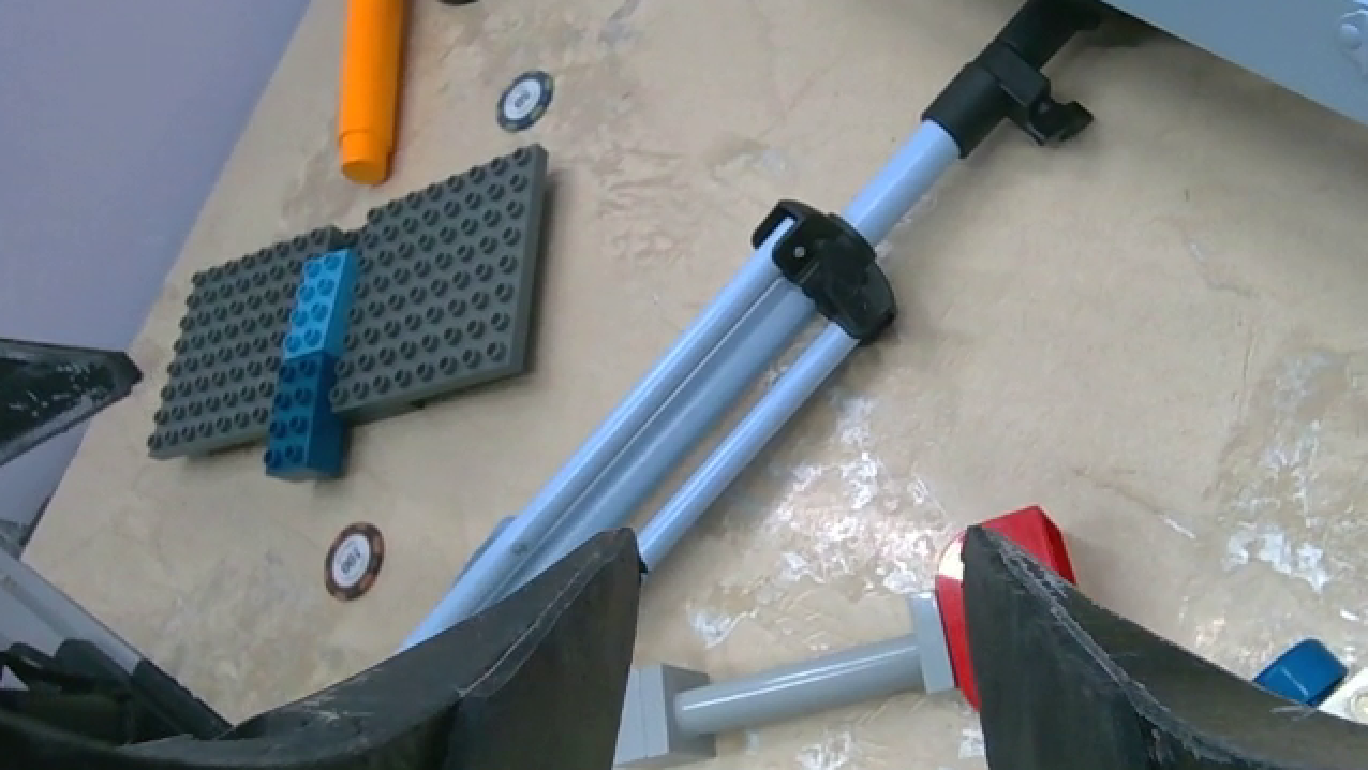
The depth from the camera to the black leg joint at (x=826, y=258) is 33 centimetres.
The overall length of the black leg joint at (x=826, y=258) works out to 6 centimetres.
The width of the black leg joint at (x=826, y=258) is 3 centimetres.
